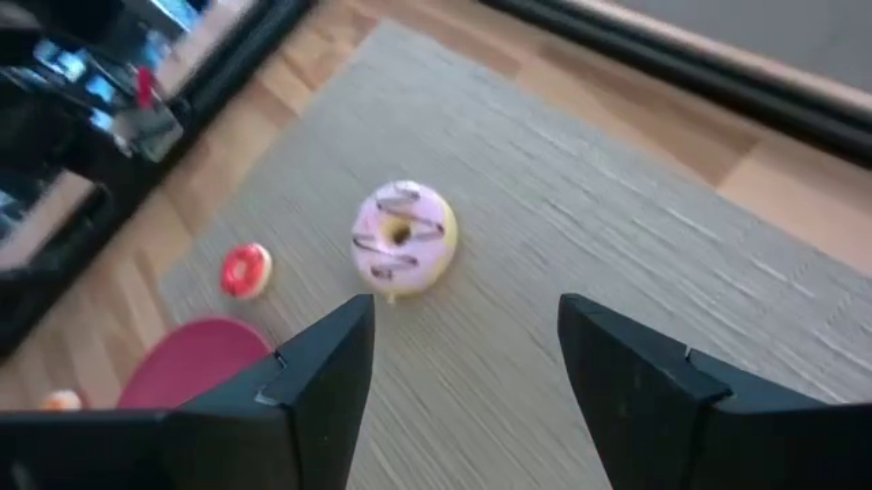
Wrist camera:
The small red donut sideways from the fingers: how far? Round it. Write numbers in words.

Seventeen centimetres to the left.

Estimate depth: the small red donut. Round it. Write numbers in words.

Thirty-eight centimetres.

